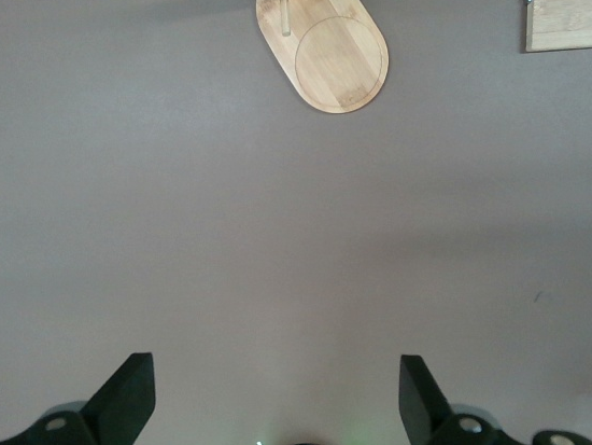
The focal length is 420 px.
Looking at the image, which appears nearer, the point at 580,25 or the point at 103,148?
the point at 580,25

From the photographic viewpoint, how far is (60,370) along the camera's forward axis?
72.0 cm

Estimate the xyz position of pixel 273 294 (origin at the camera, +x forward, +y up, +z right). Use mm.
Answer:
(664, -114, -35)

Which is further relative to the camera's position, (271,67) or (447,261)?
(447,261)

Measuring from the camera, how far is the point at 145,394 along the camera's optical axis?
146 mm

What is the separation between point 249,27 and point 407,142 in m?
0.28

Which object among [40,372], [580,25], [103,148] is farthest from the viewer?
[40,372]

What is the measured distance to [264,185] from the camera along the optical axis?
62.8cm

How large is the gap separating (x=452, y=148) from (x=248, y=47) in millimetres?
325

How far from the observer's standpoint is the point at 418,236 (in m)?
0.63

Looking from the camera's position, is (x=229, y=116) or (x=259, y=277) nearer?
(x=229, y=116)

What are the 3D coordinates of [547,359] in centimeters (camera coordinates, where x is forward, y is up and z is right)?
(65.6, -21.9, 40.2)

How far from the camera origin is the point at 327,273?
65.0 cm

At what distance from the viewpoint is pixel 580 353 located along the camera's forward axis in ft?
2.13

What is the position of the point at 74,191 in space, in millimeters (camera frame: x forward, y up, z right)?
(650, 49, -344)

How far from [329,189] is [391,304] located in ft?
0.68

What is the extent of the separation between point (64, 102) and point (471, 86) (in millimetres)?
595

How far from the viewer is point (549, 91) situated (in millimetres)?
572

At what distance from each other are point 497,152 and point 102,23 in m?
0.60

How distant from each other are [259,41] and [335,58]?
4.31 inches

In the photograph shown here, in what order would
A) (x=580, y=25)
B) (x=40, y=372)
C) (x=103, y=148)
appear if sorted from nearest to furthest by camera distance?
(x=580, y=25), (x=103, y=148), (x=40, y=372)

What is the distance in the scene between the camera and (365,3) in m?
0.56

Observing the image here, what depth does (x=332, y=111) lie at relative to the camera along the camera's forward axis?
591 mm
